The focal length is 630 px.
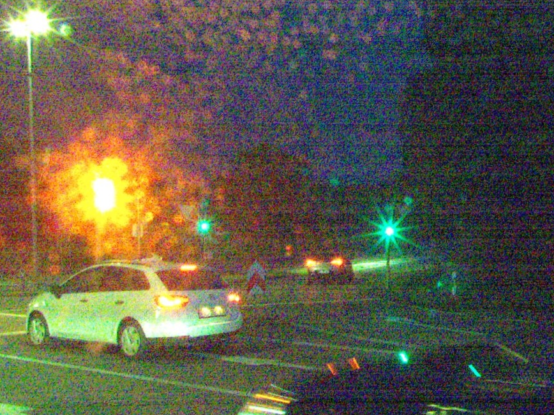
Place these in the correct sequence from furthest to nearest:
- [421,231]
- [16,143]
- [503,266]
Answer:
[16,143] > [421,231] > [503,266]

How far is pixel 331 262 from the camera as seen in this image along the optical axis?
3038 cm

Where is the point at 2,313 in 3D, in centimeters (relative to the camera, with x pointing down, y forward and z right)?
(272, 1801, -693)

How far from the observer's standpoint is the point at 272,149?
70802mm

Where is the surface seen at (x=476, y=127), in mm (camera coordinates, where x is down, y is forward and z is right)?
(-3107, 23989, 7852)

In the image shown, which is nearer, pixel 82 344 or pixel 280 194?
pixel 82 344

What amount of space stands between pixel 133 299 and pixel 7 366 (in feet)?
5.89

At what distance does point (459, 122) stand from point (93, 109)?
1180 centimetres

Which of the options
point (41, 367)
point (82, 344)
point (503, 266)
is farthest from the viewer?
point (503, 266)

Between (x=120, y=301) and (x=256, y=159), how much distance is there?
6101cm

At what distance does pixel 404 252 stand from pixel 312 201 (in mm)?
15371

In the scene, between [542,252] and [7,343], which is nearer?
[7,343]

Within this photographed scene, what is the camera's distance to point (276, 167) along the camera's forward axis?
7164cm

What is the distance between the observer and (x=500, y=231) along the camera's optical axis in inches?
924

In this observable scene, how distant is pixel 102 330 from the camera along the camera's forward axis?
1025cm

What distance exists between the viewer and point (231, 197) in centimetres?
7114

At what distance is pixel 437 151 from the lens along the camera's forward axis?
23440 millimetres

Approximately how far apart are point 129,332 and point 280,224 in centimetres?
5976

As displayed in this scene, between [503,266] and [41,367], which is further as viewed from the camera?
[503,266]

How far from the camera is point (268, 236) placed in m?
69.5

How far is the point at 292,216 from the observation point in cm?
6902

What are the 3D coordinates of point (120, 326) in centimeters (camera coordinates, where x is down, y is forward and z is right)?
(174, 1001, -228)

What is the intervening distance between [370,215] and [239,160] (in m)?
17.6
